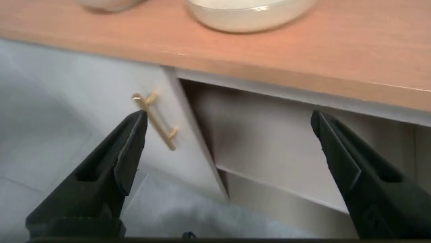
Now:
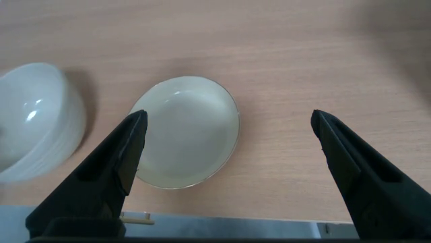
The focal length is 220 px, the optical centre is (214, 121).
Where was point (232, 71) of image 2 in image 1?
out of view
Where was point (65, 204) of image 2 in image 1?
on the gripper
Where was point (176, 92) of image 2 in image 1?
out of view
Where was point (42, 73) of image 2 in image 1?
out of view
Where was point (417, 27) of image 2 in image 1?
out of view
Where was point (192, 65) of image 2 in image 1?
out of view
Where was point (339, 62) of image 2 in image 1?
out of view
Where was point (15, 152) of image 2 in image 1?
out of view
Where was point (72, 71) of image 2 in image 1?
out of view
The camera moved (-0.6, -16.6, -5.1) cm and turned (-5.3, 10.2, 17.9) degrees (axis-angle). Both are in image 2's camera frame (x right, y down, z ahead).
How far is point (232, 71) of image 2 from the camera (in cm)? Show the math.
Same point in image 1: out of view, so can't triangulate
Depth ≈ 31.0 cm
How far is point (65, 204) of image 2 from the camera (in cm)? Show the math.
Same point in image 1: it moves with the camera, so can't triangulate
Depth ≈ 6.6 cm
